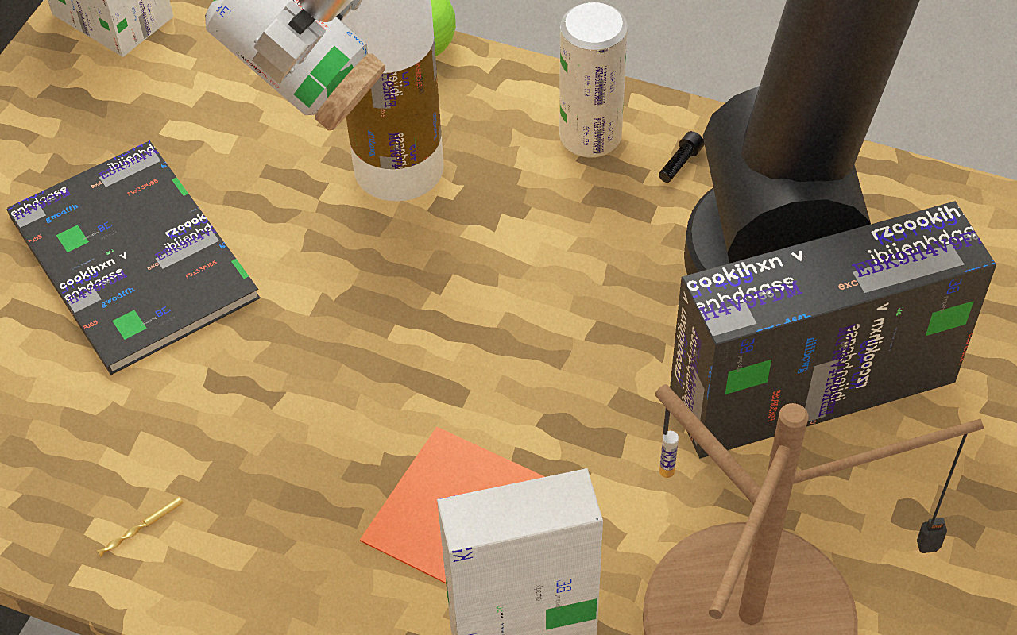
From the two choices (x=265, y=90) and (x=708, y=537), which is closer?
(x=708, y=537)

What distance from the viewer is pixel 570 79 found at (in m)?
1.339

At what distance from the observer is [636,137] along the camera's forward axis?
142.1 centimetres

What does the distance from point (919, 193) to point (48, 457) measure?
72.6cm

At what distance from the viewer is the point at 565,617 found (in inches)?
42.90

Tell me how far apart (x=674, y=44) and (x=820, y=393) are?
1549 millimetres

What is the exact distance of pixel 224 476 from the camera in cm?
123.0

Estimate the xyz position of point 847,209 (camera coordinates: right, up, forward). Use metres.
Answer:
(0.244, 0.078, 1.198)

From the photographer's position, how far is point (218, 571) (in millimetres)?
1184

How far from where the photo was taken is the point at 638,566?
1.180 metres

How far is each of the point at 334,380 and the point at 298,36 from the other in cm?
33.3

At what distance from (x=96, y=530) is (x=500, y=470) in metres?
0.296

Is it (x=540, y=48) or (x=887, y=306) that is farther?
(x=540, y=48)

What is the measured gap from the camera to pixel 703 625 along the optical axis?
3.729 feet

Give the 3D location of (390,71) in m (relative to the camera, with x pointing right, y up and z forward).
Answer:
(-0.089, 0.187, 1.262)

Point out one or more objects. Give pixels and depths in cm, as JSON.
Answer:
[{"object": "can", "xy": [592, 78], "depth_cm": 132.8}, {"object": "book", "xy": [132, 256], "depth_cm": 133.9}]

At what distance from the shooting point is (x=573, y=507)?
100.2 centimetres

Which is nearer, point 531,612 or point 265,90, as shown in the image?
point 531,612
